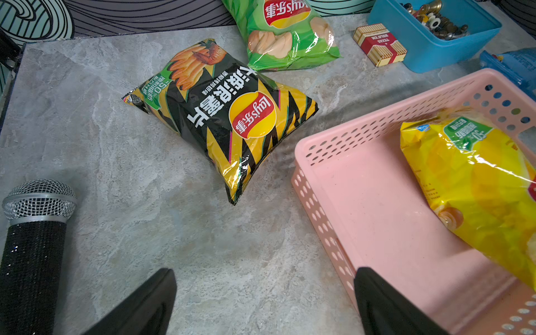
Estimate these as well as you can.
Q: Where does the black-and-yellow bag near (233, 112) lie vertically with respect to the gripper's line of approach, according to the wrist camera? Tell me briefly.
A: I'd say 0.045 m up.
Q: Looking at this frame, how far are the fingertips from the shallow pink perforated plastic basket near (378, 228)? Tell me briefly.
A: It measures 0.213 m.
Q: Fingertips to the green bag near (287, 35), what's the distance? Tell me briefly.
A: About 0.316 m straight-line.
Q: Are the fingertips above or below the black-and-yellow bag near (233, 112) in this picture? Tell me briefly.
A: In the picture, the fingertips are below the black-and-yellow bag near (233, 112).
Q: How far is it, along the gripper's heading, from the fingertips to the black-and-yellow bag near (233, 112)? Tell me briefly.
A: The black-and-yellow bag near (233, 112) is 0.165 m ahead.
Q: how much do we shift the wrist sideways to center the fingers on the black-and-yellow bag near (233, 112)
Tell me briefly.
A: About 0.037 m left.
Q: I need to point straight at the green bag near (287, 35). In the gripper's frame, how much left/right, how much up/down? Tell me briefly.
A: You'd move 0.036 m right and 0.131 m up.
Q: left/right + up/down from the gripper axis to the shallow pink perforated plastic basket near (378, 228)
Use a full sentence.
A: It's 0.150 m right and 0.087 m down in the gripper's frame.
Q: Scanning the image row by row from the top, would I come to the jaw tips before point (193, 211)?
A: No.
